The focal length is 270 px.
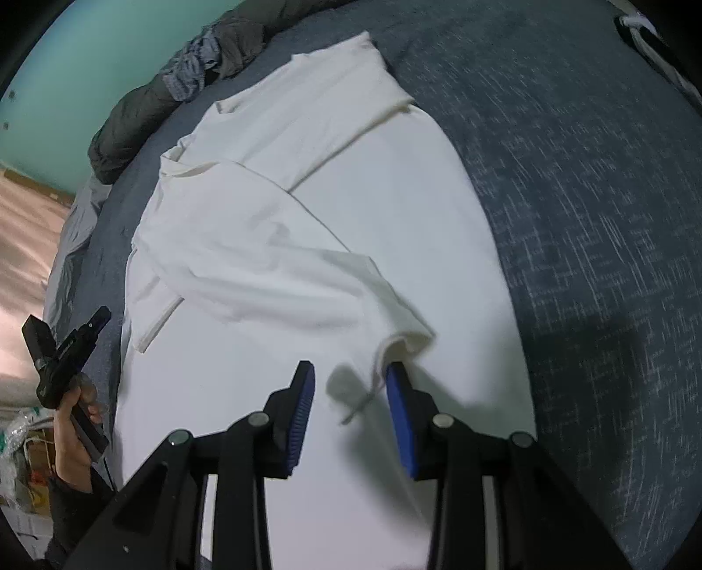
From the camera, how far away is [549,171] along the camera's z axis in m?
0.123

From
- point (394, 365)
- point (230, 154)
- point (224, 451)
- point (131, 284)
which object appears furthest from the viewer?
point (131, 284)

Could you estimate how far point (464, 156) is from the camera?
0.500 ft

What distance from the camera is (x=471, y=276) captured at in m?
0.128

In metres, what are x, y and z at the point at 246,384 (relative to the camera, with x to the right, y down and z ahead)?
(-0.072, 0.058, 0.171)

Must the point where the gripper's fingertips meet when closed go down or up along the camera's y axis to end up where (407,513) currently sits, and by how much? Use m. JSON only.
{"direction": "down", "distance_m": 0.072}

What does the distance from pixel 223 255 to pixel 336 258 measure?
0.390 ft

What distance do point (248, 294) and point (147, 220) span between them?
32.6 cm

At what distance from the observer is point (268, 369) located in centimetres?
16.6

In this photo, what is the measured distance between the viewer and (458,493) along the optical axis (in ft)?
0.157

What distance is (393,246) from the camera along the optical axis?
5.94 inches

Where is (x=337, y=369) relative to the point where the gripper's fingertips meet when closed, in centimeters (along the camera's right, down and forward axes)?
(-0.9, 0.1, 1.5)

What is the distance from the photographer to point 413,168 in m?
0.159

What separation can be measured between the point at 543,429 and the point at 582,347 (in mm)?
44

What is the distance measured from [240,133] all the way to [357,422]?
1.142ft

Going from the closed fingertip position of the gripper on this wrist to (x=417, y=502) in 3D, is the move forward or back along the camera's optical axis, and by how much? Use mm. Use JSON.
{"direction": "back", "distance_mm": 24}

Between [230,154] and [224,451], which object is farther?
[230,154]

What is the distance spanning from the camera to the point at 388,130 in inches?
6.94

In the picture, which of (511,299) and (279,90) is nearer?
(511,299)

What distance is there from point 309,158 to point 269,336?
0.479ft

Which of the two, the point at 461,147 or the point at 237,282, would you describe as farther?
the point at 237,282

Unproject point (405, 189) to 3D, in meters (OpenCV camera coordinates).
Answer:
(0.034, -0.070, 0.158)

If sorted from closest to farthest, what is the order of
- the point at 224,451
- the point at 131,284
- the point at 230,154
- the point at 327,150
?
the point at 224,451, the point at 327,150, the point at 230,154, the point at 131,284

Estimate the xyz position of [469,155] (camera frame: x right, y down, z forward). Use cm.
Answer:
(7.9, -9.8, 15.1)

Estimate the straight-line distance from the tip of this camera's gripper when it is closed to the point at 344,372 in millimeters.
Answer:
14

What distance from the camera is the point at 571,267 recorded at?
106 mm

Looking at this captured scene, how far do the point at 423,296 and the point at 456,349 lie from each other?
0.106ft
